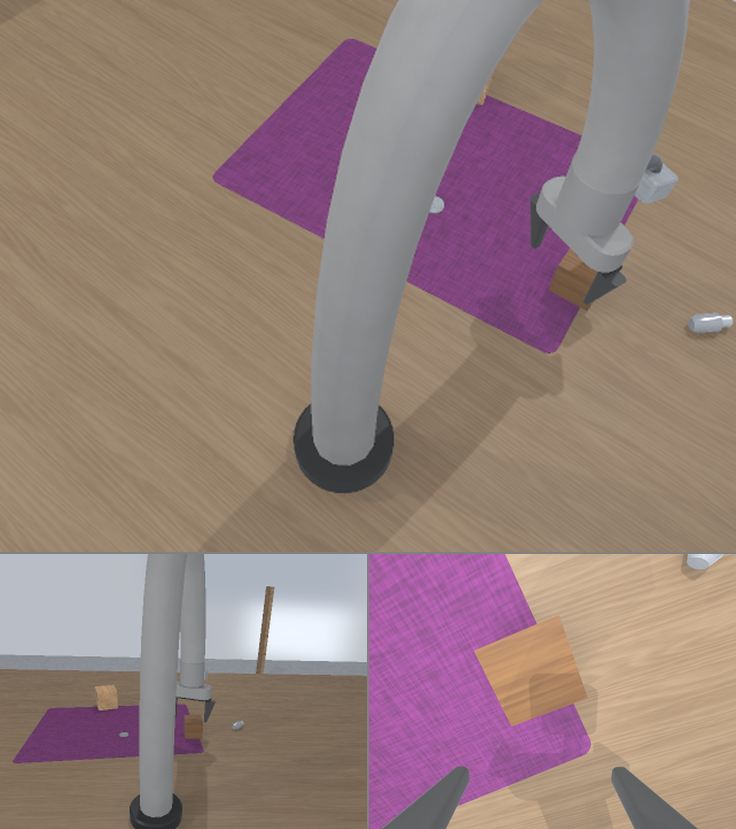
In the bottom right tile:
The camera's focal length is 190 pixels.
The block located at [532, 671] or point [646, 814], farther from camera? the block located at [532, 671]
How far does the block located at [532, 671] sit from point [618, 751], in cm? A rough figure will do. 12 centimetres
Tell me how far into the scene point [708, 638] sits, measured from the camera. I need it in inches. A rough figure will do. 6 inches
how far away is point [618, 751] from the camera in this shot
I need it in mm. 171 millimetres
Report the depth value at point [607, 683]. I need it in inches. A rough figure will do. 6 inches
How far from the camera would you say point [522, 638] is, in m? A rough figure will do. 0.09 metres
